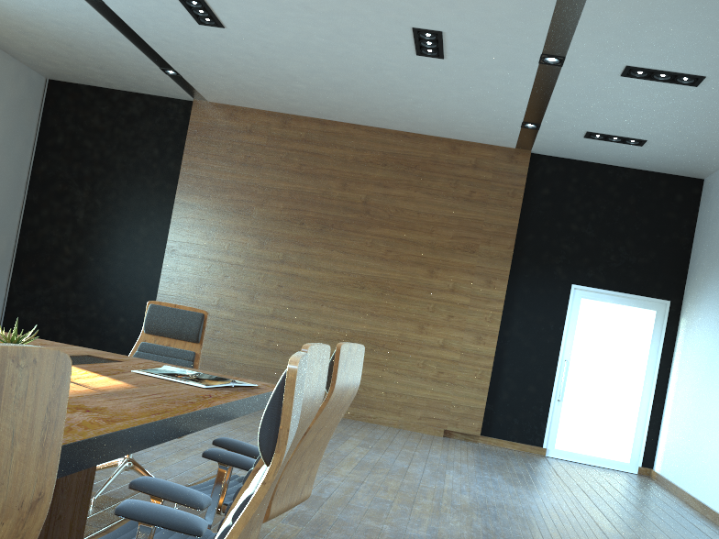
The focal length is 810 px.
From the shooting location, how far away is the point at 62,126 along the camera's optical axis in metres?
11.1

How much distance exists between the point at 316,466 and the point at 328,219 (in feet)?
23.3

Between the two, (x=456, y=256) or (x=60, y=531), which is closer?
(x=60, y=531)

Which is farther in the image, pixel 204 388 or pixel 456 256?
pixel 456 256

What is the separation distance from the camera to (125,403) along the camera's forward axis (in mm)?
2736

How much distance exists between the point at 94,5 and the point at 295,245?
381cm

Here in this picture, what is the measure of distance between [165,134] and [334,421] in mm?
8277

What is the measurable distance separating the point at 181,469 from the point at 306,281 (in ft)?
16.6

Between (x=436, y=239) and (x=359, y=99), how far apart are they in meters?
2.04

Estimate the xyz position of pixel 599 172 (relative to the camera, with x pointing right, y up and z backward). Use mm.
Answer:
(2990, 1202, -10174)

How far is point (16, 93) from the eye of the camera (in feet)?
34.7

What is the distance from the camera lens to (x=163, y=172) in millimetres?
10881

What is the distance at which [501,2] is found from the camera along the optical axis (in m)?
6.06

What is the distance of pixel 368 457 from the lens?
7.43 metres

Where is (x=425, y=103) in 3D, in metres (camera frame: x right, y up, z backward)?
(0.73, 1.82, -9.00)

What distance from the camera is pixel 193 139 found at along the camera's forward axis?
10.8 metres

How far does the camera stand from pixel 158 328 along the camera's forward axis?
194 inches

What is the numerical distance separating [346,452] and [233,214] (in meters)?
4.21

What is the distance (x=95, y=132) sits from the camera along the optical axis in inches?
435

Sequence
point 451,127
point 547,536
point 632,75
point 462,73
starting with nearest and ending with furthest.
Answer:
point 547,536
point 632,75
point 462,73
point 451,127

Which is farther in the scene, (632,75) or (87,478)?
(632,75)

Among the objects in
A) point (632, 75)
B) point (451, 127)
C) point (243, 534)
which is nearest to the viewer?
point (243, 534)

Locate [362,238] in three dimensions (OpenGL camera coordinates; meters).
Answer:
(0.04, 0.39, -10.37)
